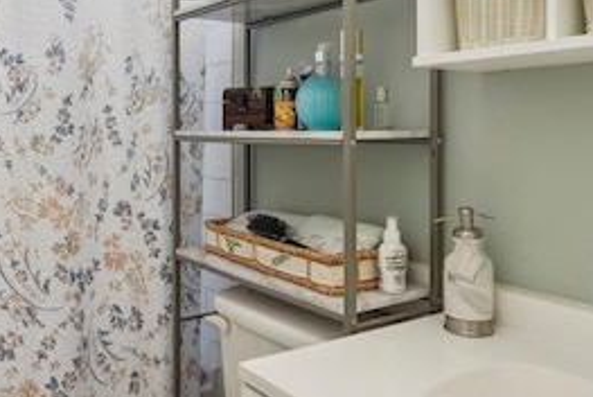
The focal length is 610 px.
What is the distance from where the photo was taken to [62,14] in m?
1.36

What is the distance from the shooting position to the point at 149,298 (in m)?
1.57

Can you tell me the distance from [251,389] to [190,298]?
866 millimetres

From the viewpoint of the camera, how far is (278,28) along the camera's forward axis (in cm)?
154

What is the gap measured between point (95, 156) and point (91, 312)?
387mm

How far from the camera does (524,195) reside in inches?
42.8

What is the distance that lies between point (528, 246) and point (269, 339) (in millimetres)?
500

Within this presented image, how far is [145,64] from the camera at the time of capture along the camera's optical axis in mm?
1498

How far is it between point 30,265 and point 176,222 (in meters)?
0.37

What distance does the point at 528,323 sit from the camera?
3.50 ft

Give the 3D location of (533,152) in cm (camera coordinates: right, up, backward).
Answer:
(37, 8, -107)

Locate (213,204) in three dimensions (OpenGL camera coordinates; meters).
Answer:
(-0.25, -0.01, -1.74)

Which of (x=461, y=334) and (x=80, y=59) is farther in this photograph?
(x=80, y=59)

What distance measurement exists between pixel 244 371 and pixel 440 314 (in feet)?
1.41

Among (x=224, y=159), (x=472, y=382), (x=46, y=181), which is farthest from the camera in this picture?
(x=224, y=159)

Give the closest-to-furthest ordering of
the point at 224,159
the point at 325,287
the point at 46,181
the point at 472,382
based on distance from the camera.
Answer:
the point at 472,382
the point at 325,287
the point at 46,181
the point at 224,159

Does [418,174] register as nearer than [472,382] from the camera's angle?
No

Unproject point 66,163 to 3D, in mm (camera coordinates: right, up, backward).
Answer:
(-557, 85, -1399)

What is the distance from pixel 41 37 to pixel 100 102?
0.68ft

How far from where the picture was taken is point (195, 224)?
168 centimetres

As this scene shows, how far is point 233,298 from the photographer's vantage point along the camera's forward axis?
4.43 ft

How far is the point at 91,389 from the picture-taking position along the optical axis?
1526 millimetres

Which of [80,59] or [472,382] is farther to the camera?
[80,59]
